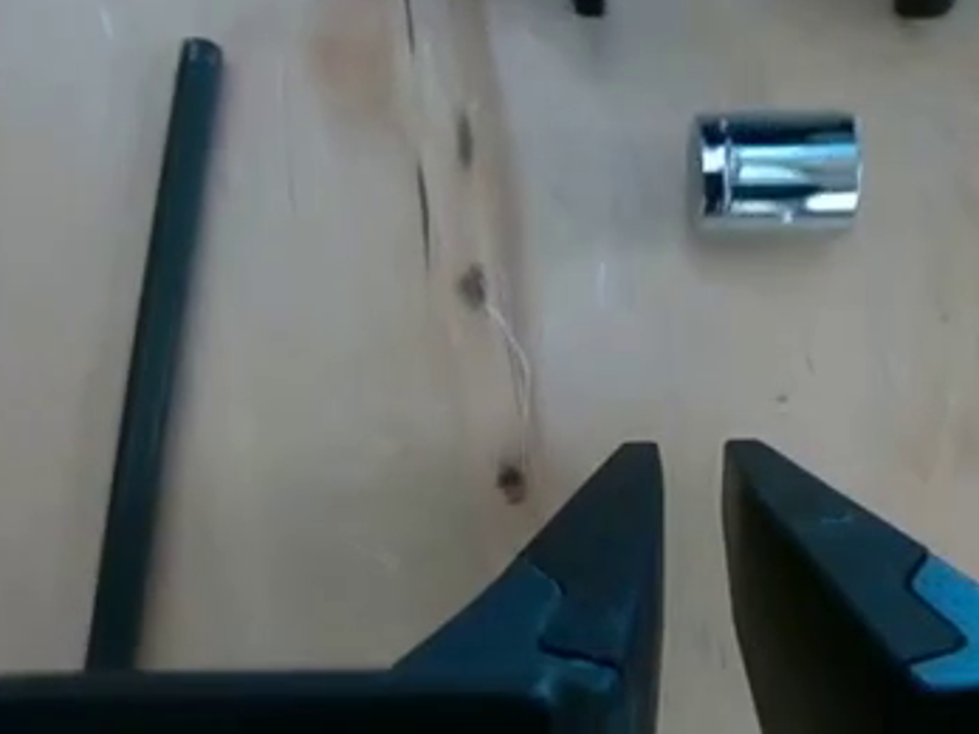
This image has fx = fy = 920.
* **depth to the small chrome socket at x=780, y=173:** 5 inches
